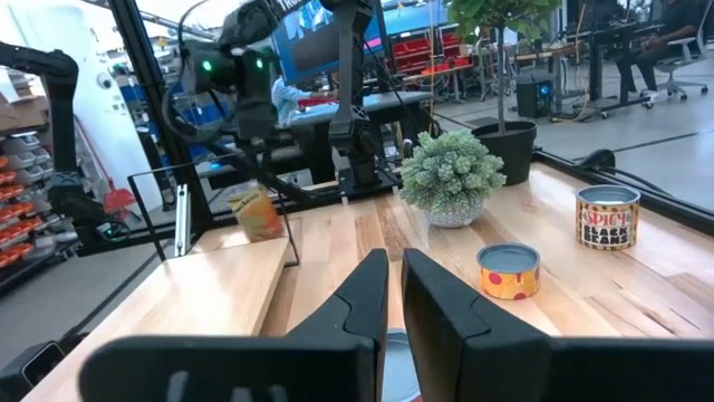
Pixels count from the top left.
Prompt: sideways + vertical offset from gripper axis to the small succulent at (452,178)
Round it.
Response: 4 inches right, then 3 inches down

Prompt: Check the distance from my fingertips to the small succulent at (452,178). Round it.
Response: About 16 inches

